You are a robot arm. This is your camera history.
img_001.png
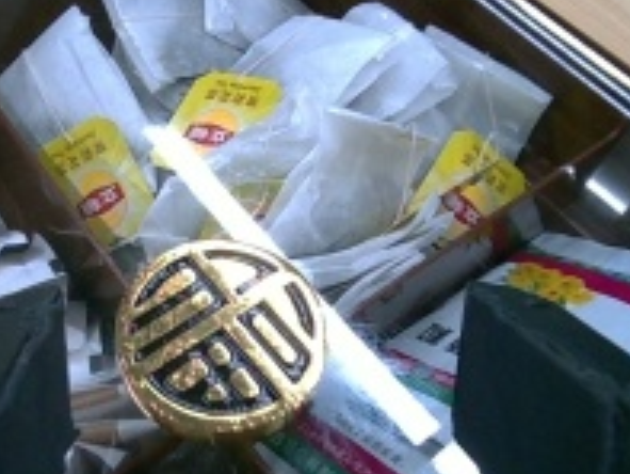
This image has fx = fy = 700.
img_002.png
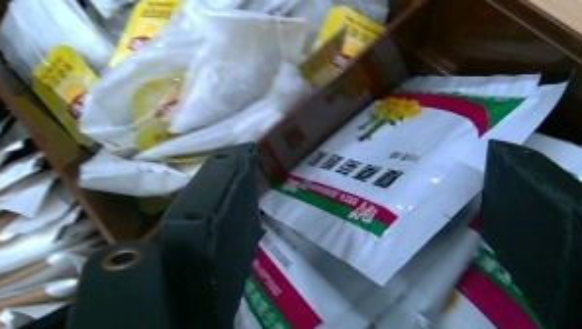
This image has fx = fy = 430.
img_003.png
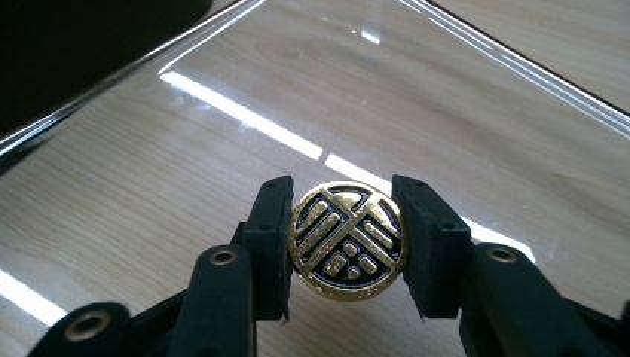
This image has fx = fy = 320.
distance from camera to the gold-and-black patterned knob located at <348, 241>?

~0.087 metres.

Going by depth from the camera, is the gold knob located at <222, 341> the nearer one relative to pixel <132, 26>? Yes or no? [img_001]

Yes.

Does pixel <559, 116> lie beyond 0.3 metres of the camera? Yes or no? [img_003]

No.

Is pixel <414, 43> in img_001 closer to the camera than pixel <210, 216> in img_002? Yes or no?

No.

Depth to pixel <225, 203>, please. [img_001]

~0.159 metres.

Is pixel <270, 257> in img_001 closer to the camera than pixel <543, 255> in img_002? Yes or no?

No.

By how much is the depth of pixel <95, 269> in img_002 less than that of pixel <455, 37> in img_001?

0.140 metres.

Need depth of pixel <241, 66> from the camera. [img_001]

~0.196 metres.

